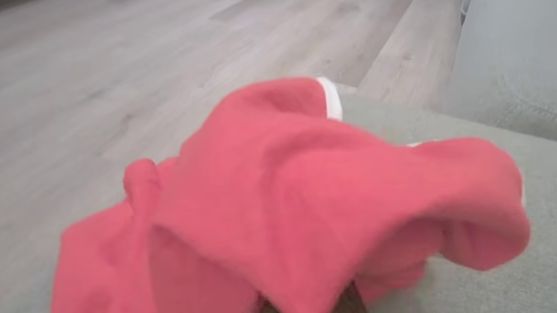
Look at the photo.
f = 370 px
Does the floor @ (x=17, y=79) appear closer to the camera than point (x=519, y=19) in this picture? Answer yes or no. no
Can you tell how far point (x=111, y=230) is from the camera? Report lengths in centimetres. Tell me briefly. The distance from the camera to point (x=111, y=230) is 18.9 centimetres.
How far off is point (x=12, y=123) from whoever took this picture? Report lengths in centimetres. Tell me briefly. From the viewpoint of this photo, point (x=12, y=123) is 100.3 centimetres away.
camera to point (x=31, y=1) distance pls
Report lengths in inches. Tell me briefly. Relative to the camera, point (x=31, y=1) sits at a depth of 70.7 inches.
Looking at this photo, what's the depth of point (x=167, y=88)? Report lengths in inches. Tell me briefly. Point (x=167, y=88) sits 46.1 inches from the camera.
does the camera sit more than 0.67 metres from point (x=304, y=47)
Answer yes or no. yes
